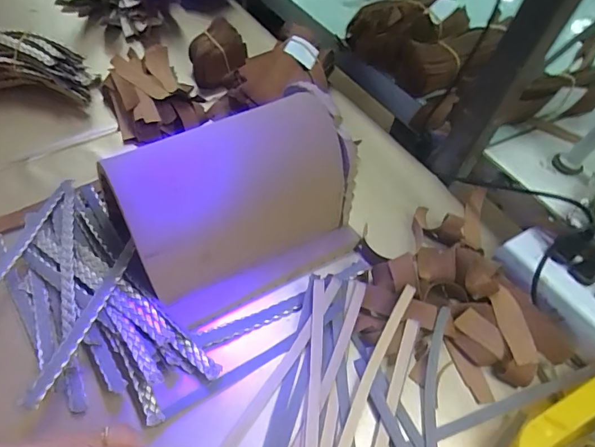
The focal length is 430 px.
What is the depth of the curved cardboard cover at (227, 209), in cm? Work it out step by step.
Opposite edges: (136, 250), (356, 149)
Actual size ≈ 20.8 cm
Size in pixels = √((356 − 136)² + (250 − 149)²) = 242 px
Depth = focal length × actual size / size in pixels = 430 × 20.8 / 242 = 37.0 cm
